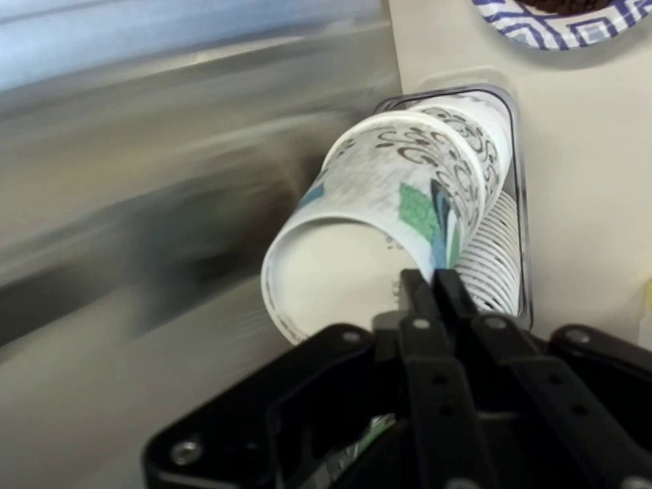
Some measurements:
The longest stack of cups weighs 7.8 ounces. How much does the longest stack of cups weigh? The longest stack of cups weighs 7.8 ounces.
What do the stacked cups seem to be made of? Paper
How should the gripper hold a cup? Gently, so it isn't crushed
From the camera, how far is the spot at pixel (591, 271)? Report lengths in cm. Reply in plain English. About 47.5 centimeters from the camera.
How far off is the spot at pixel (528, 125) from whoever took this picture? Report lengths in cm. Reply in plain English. It's about 43.6 centimeters away.
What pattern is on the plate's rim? The plate's rim has a blue and white geometric pattern.
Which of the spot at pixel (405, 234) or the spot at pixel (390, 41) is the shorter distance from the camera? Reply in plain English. The spot at pixel (405, 234) is nearer.
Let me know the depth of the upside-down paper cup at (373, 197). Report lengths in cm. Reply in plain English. Estimated at 17.5 centimeters.
